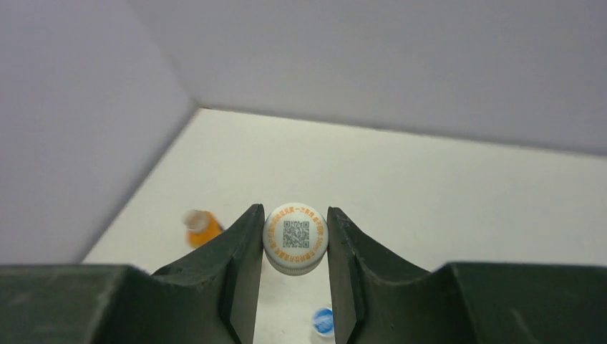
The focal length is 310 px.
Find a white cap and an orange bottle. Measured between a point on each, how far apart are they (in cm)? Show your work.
White cap: pixel (295, 231), depth ≈ 12.7 cm
Orange bottle: pixel (201, 222), depth ≈ 45.3 cm
Gap across the image ≈ 15.2 cm
Depth gap = 45.3 − 12.7 = 32.6 cm
Total distance = √(gap across the image² + depth gap²) = √(15.2² + 32.6²) = 36.0 cm
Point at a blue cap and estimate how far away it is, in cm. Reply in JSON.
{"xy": [323, 314], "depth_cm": 32.7}
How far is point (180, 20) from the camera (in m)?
0.732
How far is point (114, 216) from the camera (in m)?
0.786
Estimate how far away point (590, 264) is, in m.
0.475
